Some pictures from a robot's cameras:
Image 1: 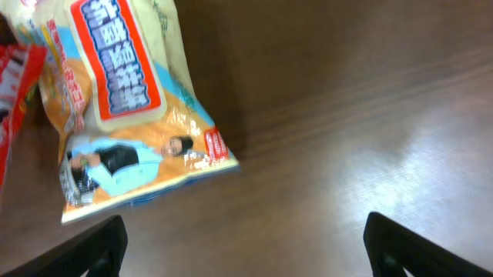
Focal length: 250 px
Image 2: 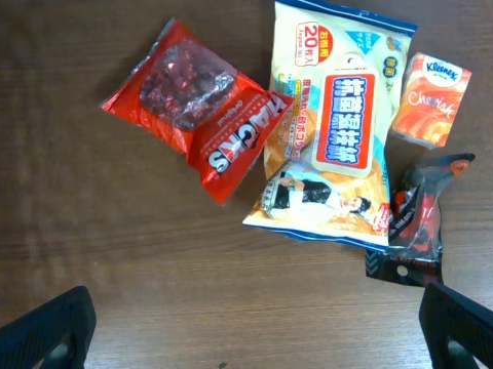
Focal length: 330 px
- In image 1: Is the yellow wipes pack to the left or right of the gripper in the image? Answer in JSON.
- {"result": "left"}
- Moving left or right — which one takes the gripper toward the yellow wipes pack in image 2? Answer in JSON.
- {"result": "right"}
